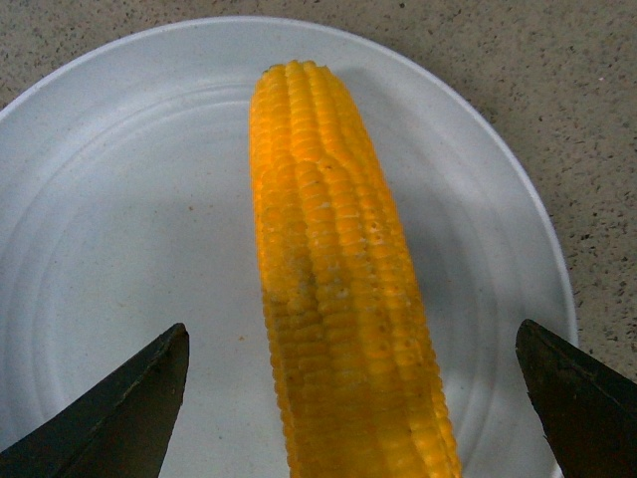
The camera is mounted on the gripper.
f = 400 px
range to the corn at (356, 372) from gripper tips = 0.01m
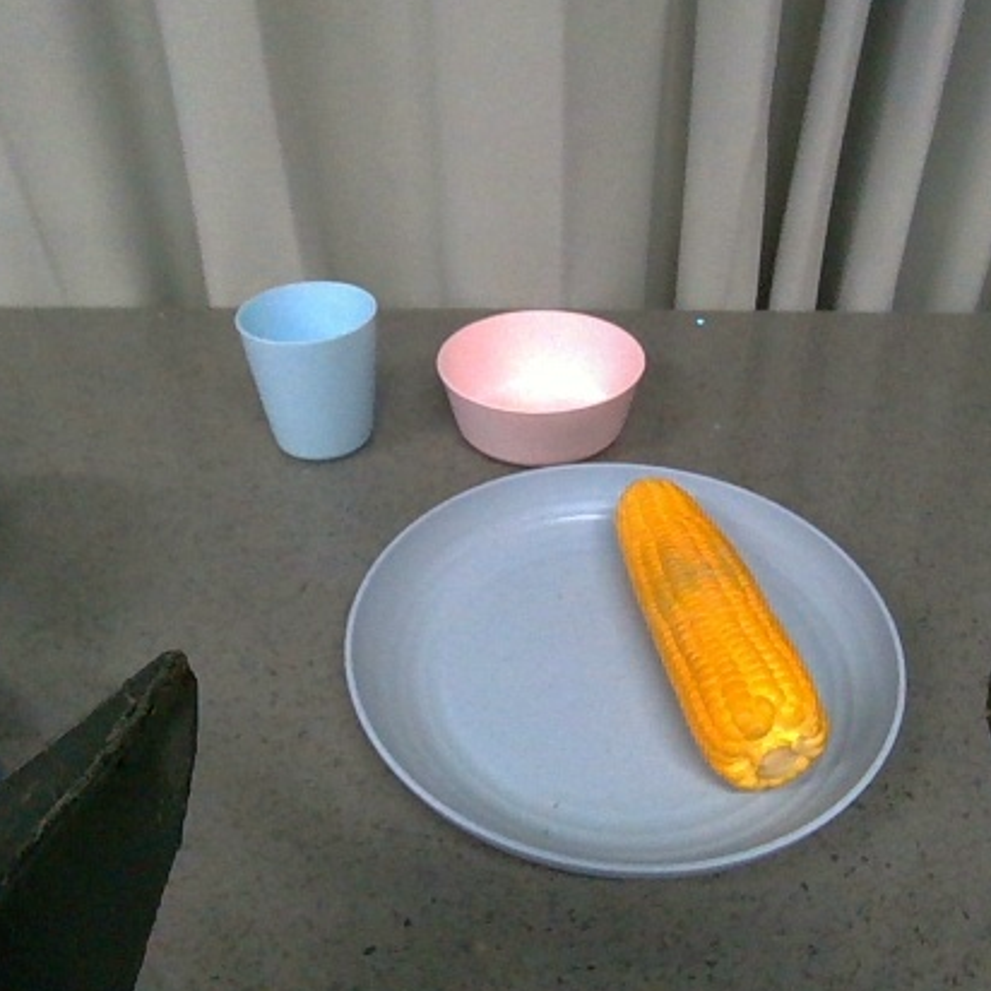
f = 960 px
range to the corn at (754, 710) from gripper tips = 0.26m
